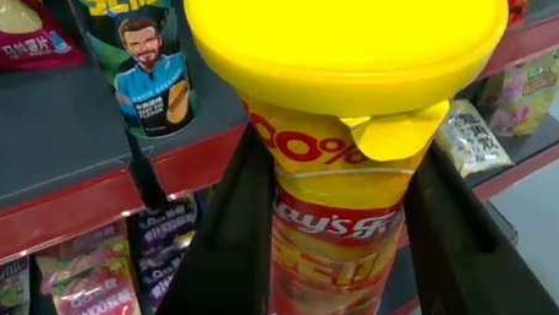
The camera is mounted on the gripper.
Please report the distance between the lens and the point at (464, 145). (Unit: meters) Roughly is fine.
approximately 0.83 meters
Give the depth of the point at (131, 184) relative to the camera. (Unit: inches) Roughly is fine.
approximately 13 inches
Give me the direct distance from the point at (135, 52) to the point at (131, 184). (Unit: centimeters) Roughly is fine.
approximately 11 centimeters
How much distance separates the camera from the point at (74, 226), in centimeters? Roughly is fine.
approximately 32 centimeters
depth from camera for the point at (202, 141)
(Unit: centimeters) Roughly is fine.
approximately 33 centimeters
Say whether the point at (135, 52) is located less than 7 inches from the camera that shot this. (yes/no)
no
